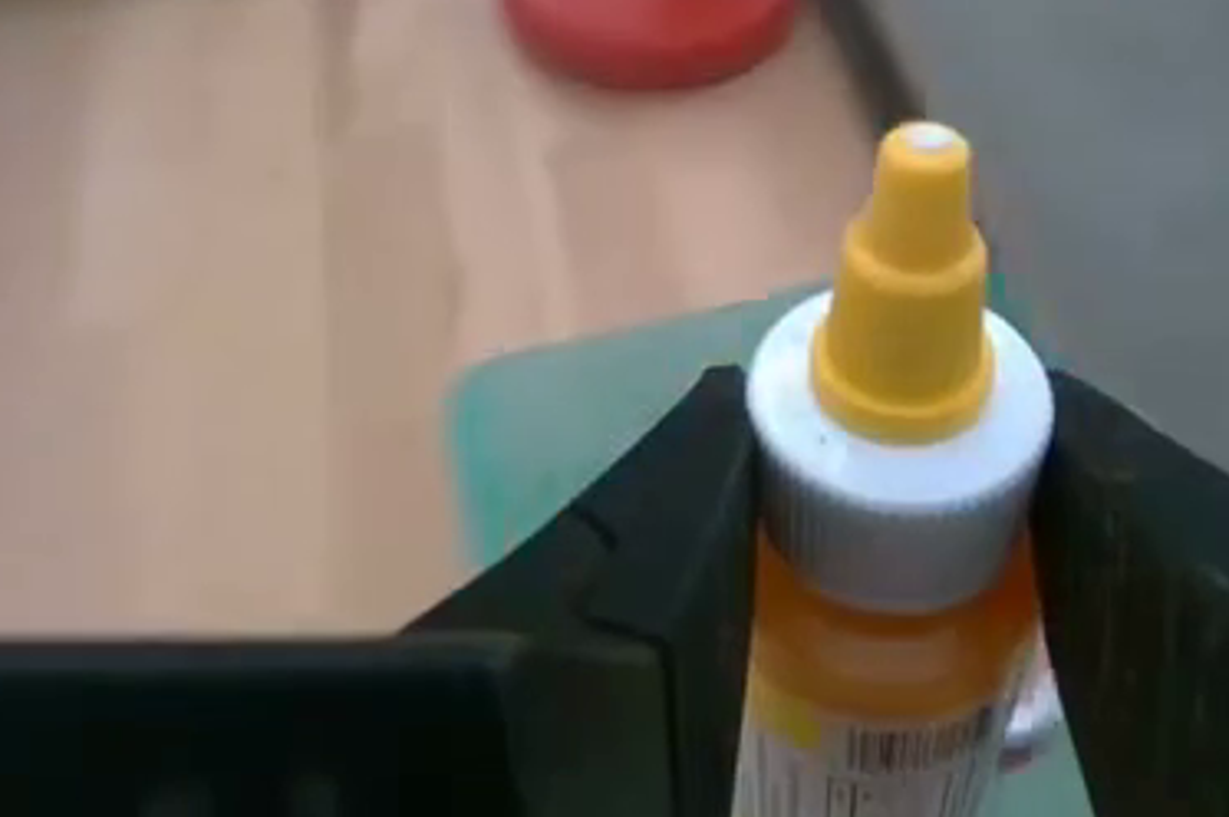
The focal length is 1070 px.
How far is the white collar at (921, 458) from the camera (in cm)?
8.9
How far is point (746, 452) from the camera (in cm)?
8.7
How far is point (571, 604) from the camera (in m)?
0.062
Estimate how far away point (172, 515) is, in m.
0.362
